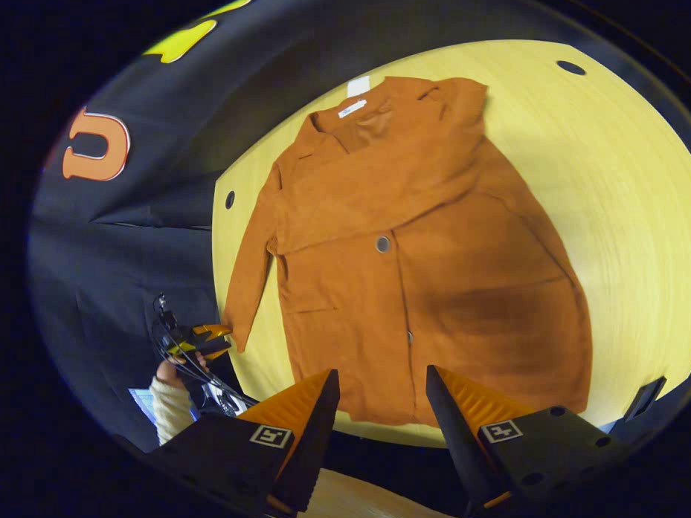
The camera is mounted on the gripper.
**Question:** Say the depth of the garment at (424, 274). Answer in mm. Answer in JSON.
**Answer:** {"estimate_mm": 269}

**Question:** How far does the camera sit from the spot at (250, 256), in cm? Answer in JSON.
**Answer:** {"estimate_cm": 50.0}

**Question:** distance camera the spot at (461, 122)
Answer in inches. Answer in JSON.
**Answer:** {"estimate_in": 8.6}

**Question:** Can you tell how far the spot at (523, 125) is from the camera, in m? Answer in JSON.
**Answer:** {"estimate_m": 0.198}

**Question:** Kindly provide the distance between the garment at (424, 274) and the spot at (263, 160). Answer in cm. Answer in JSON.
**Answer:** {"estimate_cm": 49.1}

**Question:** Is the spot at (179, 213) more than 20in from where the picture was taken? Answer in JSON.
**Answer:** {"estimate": true}

